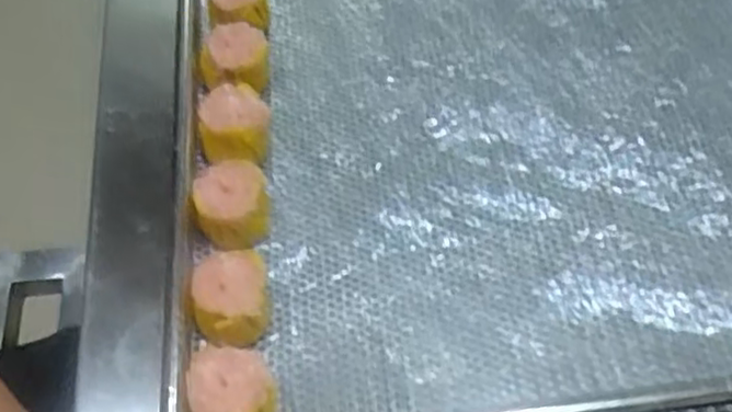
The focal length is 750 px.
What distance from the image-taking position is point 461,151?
0.419 m

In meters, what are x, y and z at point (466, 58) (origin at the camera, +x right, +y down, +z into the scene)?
(0.060, -0.088, 0.451)

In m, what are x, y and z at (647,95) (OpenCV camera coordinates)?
(0.158, -0.062, 0.425)

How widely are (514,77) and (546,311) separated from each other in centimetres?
14.8

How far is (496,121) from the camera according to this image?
426 mm

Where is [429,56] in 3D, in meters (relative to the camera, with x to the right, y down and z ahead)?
(0.038, -0.091, 0.457)

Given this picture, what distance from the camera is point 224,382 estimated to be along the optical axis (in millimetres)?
316

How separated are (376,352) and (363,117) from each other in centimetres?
14.3

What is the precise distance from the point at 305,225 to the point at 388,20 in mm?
154

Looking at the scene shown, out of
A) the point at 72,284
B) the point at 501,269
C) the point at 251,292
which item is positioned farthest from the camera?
the point at 72,284

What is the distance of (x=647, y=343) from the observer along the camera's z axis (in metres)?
0.342

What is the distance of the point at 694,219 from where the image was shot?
1.267 feet

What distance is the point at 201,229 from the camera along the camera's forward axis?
1.216 ft

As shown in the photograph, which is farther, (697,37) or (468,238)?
(697,37)

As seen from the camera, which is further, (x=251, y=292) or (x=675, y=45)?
(x=675, y=45)

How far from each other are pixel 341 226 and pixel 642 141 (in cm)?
17.1

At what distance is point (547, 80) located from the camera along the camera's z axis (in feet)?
1.431

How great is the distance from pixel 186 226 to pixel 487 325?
154mm

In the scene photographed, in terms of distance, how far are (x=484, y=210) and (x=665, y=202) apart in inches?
3.70

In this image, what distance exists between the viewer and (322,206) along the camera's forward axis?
40.3 cm

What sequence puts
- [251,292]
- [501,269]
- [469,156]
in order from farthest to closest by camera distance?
[469,156], [501,269], [251,292]

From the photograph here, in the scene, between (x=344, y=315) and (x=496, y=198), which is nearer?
(x=344, y=315)

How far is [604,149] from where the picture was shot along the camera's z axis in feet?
1.351
